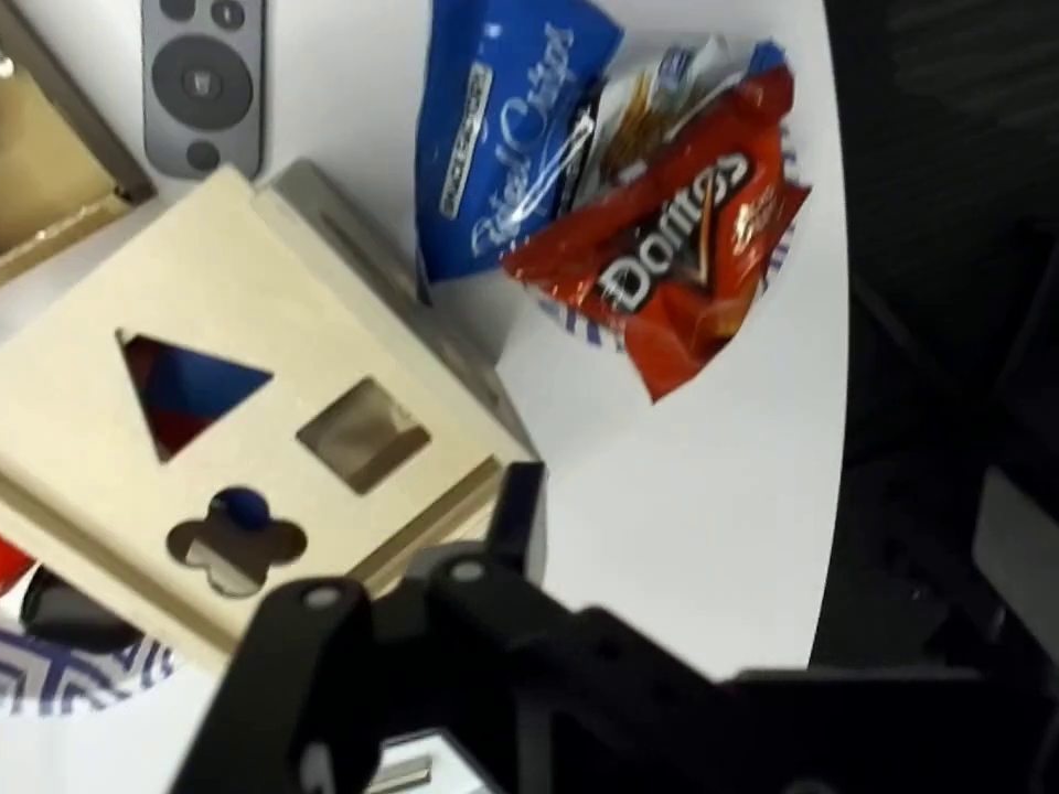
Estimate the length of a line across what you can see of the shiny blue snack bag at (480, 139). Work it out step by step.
Real span ≈ 6.1 cm
Edge pixels: (416, 131), (570, 151)
Span in the image = √((570 − 416)² + (151 − 131)²) = 155 px
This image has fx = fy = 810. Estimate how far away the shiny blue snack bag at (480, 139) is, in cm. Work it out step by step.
Distance = focal length × real span ÷ span in the image = 810 × 6.1 ÷ 155 = 31.9 cm
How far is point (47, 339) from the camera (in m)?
0.255
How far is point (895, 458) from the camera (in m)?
1.450
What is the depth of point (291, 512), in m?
0.294
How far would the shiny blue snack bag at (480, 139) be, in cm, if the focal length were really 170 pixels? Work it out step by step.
Distance = focal length × real span ÷ span in the image = 170 × 6.1 ÷ 155 = 6.7 cm
